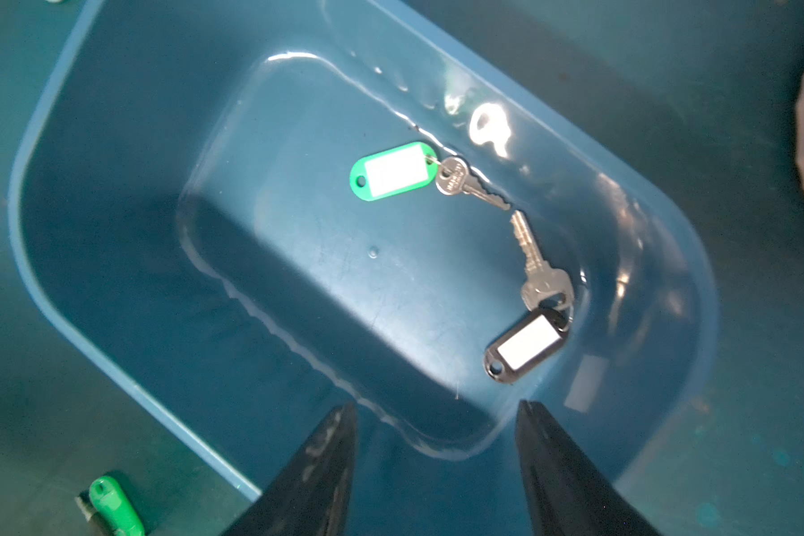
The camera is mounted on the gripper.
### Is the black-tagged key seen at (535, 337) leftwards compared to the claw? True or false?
false

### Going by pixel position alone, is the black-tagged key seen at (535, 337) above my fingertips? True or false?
true

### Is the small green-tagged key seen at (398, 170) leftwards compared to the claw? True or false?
true

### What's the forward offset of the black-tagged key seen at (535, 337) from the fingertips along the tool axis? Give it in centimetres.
6.2 cm

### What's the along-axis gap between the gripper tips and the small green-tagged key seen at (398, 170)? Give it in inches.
4.0 in

